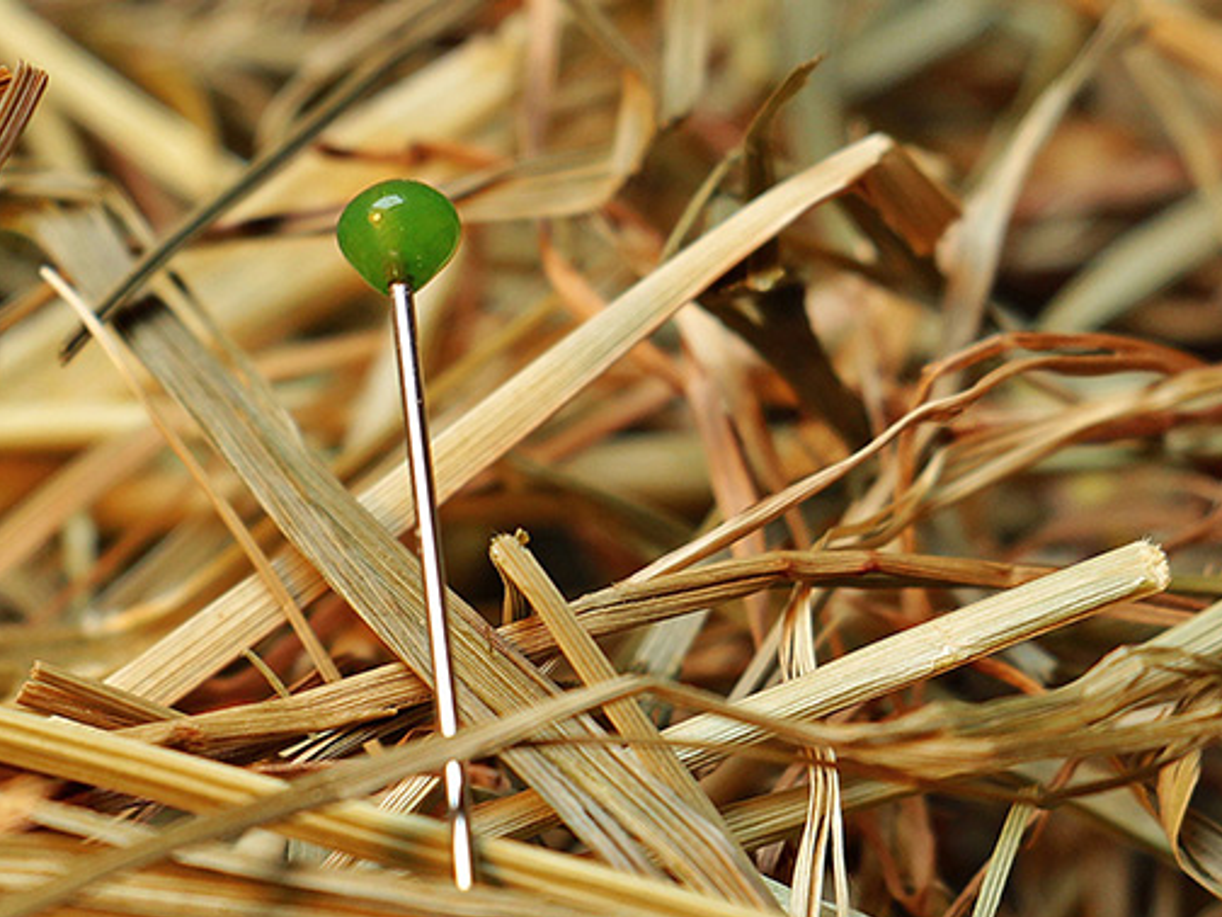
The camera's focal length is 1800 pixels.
Is it more than 6 in from the camera to the metal pin shaft?
No
Is the pin less than 1 in from the camera?
No
Find the distance between the spot at pixel column 961, row 319 and the camera. Answer in inches. Round it. Digits only.
3
Say the depth of the dried grass blade located at column 592, row 617. Answer in inches. Round it. Digits only.
3
How far off is the spot at pixel column 350, row 551 from whoever took this picture, in inches? Round it. Digits only.
3
Looking at this photo, what's the depth of the glossy green sphere, in inches? Round it. Digits only.
3
